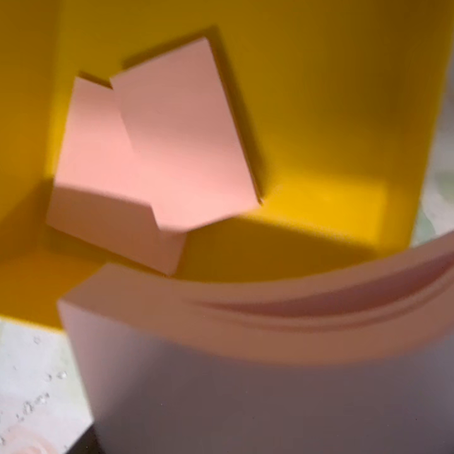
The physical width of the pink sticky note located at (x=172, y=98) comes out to 54 mm.
